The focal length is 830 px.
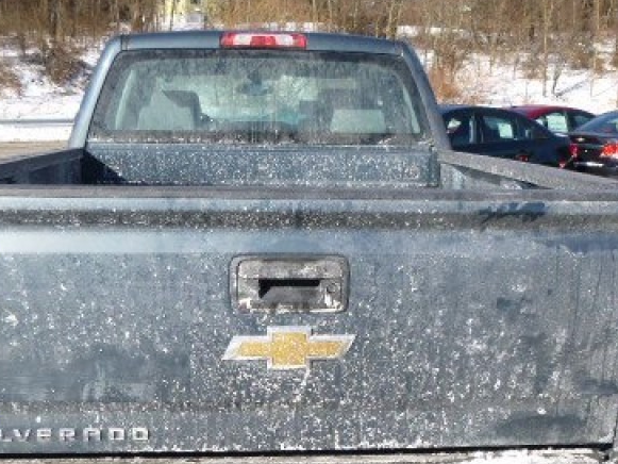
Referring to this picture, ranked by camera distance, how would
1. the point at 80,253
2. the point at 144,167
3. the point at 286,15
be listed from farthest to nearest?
1. the point at 286,15
2. the point at 144,167
3. the point at 80,253

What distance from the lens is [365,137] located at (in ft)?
13.9

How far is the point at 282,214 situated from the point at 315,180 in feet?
6.26

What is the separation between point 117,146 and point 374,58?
1.37 m

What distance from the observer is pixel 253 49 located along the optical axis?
423 cm

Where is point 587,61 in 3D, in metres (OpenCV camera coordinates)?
(15.63, -9.52, 47.09)

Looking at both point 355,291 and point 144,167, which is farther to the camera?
point 144,167

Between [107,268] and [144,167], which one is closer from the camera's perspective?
[107,268]

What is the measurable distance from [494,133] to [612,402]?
33.4 ft

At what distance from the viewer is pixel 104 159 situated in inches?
163

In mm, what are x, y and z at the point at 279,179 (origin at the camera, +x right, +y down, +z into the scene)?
(-148, -258, 4123)

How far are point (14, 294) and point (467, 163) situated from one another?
2.24 m

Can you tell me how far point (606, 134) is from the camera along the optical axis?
13339 millimetres

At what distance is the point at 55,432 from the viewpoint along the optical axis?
89.5 inches

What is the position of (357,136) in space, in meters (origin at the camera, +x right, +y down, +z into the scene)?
(0.25, -0.48, 4.23)

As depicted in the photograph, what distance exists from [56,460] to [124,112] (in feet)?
7.56

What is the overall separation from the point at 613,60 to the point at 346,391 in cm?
4800

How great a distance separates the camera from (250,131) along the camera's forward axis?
4236 mm

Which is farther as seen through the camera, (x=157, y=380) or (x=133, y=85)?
(x=133, y=85)

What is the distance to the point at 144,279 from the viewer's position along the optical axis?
2.21m

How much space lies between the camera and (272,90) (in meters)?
4.33

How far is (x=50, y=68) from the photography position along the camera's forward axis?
127 feet

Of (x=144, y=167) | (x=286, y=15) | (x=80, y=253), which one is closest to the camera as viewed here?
(x=80, y=253)
